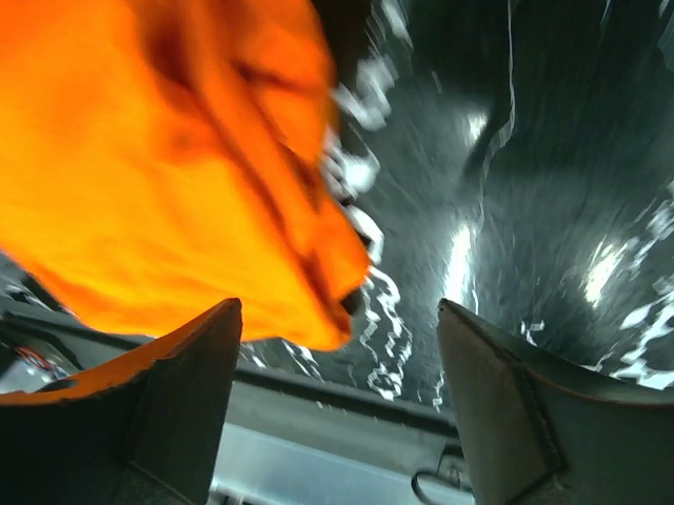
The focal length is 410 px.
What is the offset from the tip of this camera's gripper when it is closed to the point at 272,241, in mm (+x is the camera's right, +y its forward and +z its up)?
(-26, 15, 26)

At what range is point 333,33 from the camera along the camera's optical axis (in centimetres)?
13.1

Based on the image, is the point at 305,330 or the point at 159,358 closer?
the point at 159,358

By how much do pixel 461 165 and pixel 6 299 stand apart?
1.497 ft

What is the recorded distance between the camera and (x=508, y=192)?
0.504 feet

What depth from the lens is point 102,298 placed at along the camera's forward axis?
25.8 cm

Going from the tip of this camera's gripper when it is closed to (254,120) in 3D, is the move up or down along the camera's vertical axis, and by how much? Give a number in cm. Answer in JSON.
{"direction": "up", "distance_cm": 6.2}

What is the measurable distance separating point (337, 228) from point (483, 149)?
66 mm

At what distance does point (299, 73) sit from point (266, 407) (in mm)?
338

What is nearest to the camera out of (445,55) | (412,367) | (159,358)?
(159,358)

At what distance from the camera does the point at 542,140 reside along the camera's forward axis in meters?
0.136

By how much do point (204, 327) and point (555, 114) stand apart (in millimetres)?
125

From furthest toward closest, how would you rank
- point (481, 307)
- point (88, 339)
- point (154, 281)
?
point (88, 339)
point (154, 281)
point (481, 307)

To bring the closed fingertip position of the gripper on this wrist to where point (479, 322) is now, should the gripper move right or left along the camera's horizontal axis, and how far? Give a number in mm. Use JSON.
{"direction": "right", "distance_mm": 41}

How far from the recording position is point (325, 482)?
1.735 feet

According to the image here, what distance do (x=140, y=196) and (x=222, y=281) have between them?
57 millimetres

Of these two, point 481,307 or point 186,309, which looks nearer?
point 481,307

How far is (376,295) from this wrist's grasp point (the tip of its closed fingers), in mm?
76

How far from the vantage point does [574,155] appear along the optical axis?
137 mm

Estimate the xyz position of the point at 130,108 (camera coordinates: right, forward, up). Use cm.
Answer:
(-7.0, 13.6, 4.9)

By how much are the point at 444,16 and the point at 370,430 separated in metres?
0.325

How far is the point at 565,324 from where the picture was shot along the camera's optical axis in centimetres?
19.6

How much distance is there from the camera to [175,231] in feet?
0.617

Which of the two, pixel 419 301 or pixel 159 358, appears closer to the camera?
pixel 159 358

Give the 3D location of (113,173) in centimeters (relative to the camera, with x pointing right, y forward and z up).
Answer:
(-9.5, 17.0, 3.5)

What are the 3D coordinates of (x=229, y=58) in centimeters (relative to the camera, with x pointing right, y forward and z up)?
(-3.3, 12.2, 5.9)

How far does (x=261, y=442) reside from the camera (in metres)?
0.482
